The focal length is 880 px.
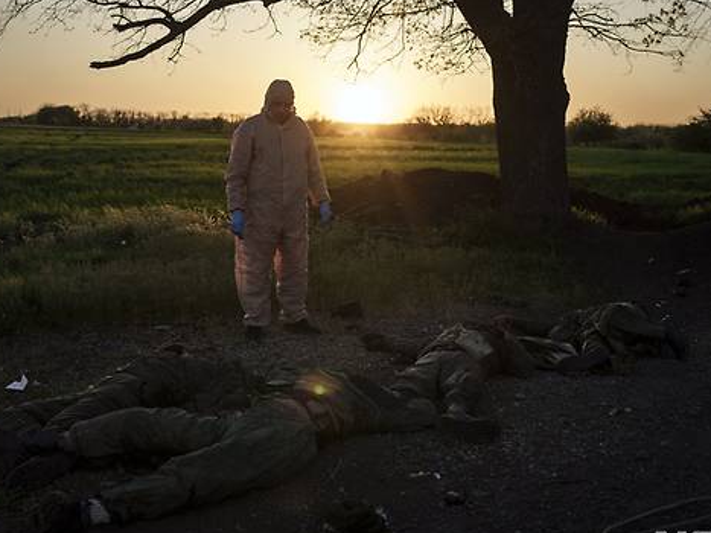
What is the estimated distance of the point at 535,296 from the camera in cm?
1064

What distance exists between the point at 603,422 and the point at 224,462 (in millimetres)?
2800

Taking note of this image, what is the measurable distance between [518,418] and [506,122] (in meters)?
8.36

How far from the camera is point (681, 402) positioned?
6.61 meters

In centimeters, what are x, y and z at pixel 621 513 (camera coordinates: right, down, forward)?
(144, 134, 479)

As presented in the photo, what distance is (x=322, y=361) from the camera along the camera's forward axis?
25.5 ft

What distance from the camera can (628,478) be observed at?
524cm

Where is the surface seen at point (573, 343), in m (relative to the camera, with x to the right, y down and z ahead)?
(1.96, 0.69, 7.91)

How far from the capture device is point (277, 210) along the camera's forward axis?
28.1ft

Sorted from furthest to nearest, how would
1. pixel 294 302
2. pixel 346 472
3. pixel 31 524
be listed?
pixel 294 302 → pixel 346 472 → pixel 31 524

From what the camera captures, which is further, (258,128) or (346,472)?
(258,128)

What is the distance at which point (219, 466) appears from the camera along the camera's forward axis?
4.81 m

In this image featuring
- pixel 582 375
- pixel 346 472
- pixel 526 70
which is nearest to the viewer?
pixel 346 472

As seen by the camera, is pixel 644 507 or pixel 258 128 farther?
pixel 258 128

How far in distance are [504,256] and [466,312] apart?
2.76 meters

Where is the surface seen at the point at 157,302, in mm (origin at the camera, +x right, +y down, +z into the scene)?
(-2064, 373, 9185)

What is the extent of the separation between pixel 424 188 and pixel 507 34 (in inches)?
166

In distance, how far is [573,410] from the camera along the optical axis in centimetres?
641

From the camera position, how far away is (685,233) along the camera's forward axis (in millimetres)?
12934

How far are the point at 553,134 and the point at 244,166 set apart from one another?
264 inches

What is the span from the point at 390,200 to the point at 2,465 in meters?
11.5

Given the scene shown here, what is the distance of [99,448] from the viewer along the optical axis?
5.12 meters

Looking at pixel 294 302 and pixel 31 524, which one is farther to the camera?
pixel 294 302
